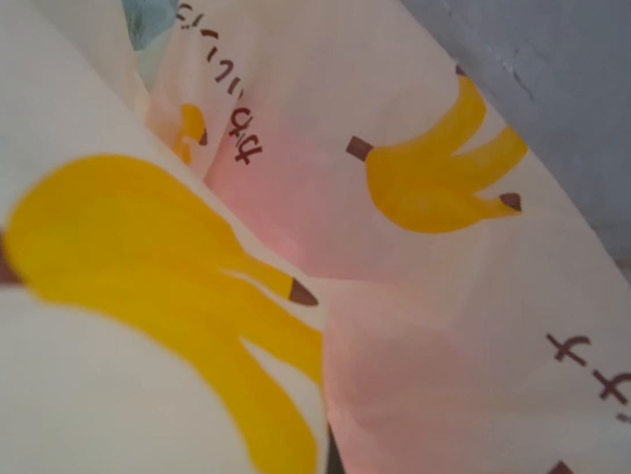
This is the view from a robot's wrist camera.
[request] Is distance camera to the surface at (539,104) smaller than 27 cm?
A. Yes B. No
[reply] A. Yes
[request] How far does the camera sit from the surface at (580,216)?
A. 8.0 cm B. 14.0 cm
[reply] B. 14.0 cm
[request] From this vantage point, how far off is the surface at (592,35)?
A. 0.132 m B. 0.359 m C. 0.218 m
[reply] A. 0.132 m
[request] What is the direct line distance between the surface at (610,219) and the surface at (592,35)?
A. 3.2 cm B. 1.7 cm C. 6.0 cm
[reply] C. 6.0 cm
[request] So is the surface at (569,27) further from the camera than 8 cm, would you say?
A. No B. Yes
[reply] B. Yes
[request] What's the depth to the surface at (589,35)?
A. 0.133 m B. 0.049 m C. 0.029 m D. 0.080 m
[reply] A. 0.133 m
